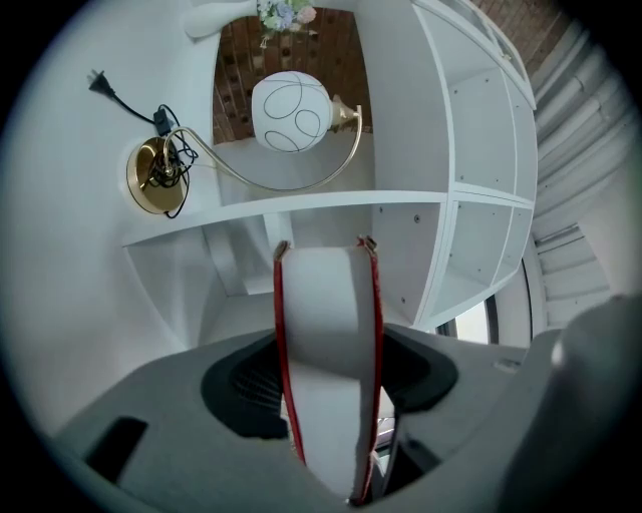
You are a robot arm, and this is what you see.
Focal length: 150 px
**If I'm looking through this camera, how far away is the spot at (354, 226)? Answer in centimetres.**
49.9cm

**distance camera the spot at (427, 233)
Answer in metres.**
0.225m

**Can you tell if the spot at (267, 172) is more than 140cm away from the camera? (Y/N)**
N

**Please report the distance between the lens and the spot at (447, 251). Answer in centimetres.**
22.6cm

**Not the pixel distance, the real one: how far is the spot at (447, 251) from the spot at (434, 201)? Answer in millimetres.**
102mm

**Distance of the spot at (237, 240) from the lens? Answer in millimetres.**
496mm

